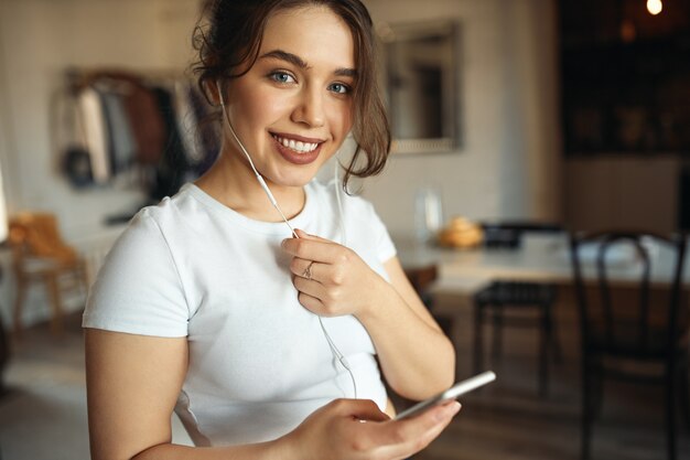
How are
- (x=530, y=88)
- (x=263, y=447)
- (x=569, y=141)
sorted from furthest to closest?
1. (x=569, y=141)
2. (x=530, y=88)
3. (x=263, y=447)

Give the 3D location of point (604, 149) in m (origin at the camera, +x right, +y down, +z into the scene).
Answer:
(2.32, -0.72, 5.84)

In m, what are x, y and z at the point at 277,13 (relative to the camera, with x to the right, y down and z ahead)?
(-0.08, -0.25, 0.77)

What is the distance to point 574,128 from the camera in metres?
5.97

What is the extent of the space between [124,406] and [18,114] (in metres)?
4.80

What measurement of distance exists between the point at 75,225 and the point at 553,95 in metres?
3.93

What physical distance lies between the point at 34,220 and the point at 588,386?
3810 millimetres

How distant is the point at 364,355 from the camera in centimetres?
87

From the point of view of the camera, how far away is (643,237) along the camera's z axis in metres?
2.57

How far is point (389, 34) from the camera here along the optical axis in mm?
5508

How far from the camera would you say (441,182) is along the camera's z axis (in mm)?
5500

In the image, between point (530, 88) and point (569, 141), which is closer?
point (530, 88)

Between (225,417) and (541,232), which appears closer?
(225,417)

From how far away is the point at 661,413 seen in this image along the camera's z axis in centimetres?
281

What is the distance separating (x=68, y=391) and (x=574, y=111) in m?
4.79

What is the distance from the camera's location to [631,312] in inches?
174

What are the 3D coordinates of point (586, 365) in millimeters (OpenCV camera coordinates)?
(906, 508, 2451)

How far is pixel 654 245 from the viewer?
112 inches

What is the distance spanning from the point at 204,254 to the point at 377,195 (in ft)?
16.3

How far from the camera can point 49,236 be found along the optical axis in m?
4.67

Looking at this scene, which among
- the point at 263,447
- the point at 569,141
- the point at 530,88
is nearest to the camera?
the point at 263,447

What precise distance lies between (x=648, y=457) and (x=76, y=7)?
5.15m

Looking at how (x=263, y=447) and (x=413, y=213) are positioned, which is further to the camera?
(x=413, y=213)
